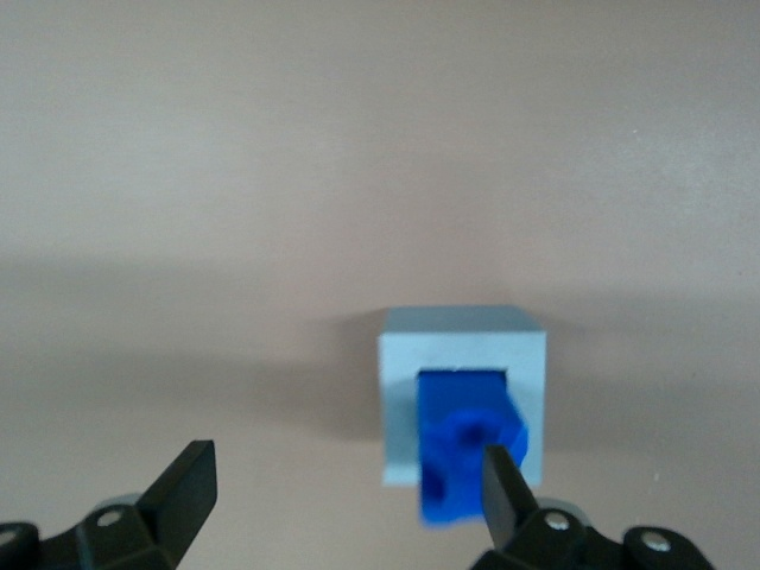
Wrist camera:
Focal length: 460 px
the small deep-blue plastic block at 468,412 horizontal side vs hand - Right.
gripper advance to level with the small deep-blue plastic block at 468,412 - 6.2 centimetres.
